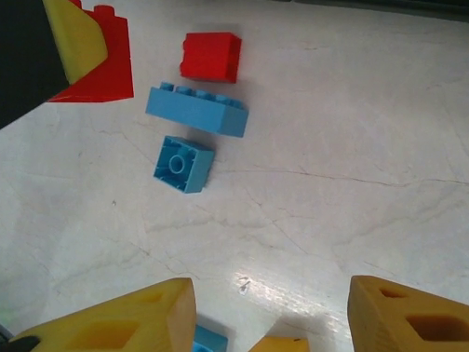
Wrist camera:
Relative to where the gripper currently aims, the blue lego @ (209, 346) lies 3.9 cm to the left and 15.0 cm down.
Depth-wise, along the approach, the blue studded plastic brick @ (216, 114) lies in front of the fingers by 15.0 cm.
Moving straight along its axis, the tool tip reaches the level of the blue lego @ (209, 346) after 9.7 cm.
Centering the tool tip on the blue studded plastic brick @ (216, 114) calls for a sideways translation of 3.2 cm to the left.
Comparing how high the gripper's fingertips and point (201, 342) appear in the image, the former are higher.
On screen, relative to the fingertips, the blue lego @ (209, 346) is lower.
